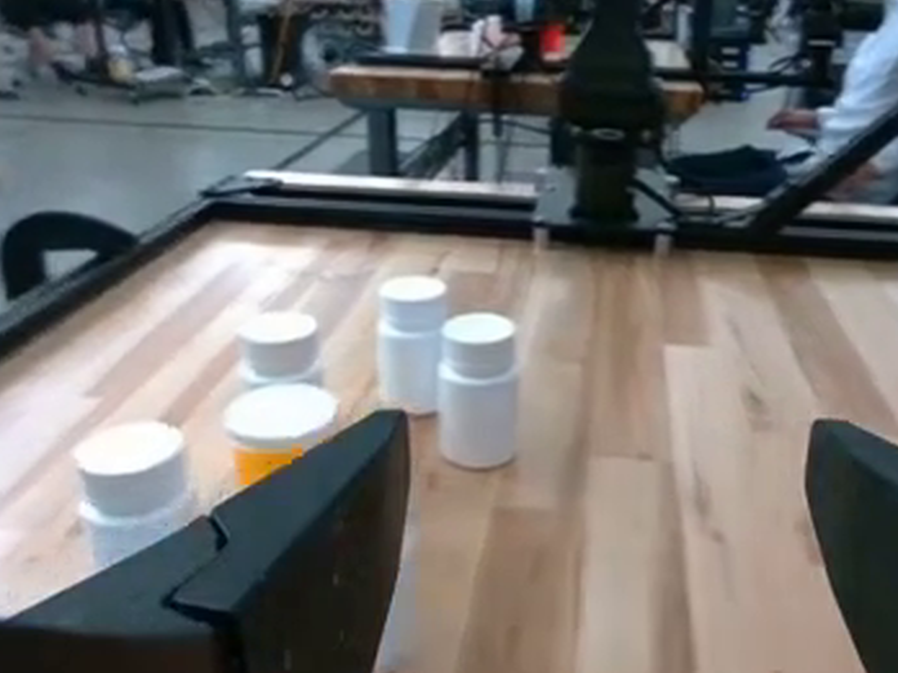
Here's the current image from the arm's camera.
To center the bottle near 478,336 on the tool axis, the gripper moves 1.7 inches left and 3.7 inches down.
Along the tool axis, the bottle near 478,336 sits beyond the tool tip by 11.2 inches.
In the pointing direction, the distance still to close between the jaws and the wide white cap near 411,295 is 13.1 inches.
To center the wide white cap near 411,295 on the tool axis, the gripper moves 3.3 inches left and 3.5 inches down.
